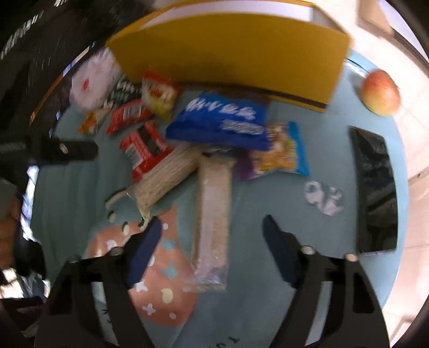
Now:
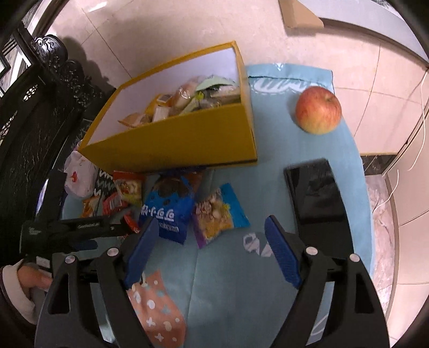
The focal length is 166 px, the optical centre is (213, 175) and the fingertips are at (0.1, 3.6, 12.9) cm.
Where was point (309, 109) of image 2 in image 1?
[379, 85]
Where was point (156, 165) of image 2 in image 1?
[207, 75]
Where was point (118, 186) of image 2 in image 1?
[146, 88]
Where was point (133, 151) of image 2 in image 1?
[188, 45]
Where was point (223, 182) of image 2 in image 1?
[286, 117]
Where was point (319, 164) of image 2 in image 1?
[378, 140]
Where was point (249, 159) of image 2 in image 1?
[321, 102]
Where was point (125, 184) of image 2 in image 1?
[157, 86]
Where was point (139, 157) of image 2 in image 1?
[191, 56]
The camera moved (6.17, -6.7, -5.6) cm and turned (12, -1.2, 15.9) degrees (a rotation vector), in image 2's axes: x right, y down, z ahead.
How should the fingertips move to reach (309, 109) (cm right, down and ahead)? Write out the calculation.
In image 1: (379, 85)
Lens distortion: too large to triangulate
Depth by eye ≈ 19.0 cm
Right of the camera ≈ 13.4 cm
Down from the camera ≈ -9.2 cm
From the fingertips = (right, down, depth) - fingertips = (13.4, -9.2, 19.0) - (0.1, 3.6, 12.9) = (13.3, -12.8, 6.1) cm
Would the fingertips close on that exact spot? no
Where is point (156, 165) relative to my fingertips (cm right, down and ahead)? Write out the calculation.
In image 1: (207, 75)
Lens distortion: too large to triangulate
Depth by eye ≈ 26.6 cm
Right of the camera ≈ -9.5 cm
Down from the camera ≈ -1.8 cm
From the fingertips = (right, down, depth) - fingertips = (-9.5, -1.8, 26.6) - (0.1, 3.6, 12.9) = (-9.6, -5.4, 13.7) cm
Would the fingertips close on that exact spot? no
